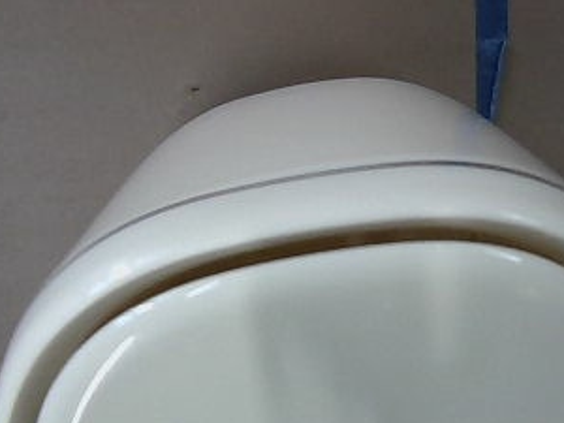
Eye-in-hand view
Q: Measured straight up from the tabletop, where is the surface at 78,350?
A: About 132 millimeters.
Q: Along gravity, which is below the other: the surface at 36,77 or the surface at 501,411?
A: The surface at 36,77.
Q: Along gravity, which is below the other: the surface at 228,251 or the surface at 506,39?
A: The surface at 506,39.
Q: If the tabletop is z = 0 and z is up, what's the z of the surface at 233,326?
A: About 133 millimeters.
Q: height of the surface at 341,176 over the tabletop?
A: About 121 millimeters.
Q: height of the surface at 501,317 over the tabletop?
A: About 133 millimeters.
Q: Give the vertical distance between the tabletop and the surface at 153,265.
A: About 129 millimeters.
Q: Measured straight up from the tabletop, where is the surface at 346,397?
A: About 132 millimeters.
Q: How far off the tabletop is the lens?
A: About 264 millimeters.
